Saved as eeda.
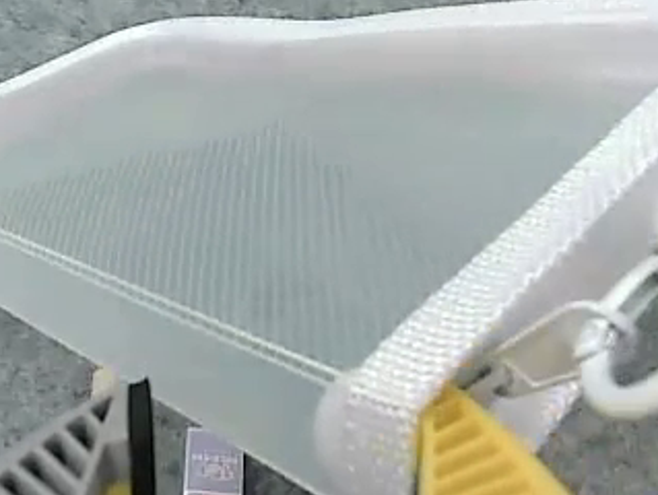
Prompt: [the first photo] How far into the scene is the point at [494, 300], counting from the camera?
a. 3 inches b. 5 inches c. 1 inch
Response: b

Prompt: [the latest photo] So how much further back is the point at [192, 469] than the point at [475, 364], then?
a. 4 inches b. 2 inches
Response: a

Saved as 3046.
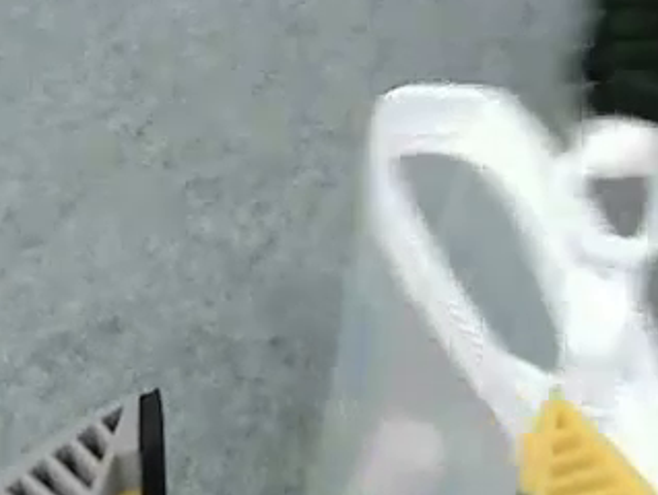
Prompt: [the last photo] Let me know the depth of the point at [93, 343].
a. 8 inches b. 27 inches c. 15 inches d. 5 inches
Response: c

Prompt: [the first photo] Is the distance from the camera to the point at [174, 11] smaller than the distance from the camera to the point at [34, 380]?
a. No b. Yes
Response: a

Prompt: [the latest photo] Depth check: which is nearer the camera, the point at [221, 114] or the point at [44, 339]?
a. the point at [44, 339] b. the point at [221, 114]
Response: a

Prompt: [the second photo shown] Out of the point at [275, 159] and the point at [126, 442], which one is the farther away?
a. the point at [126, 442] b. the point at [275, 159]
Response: b

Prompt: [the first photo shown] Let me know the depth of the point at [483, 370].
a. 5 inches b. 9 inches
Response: a

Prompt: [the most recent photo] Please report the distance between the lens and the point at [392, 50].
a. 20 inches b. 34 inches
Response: a

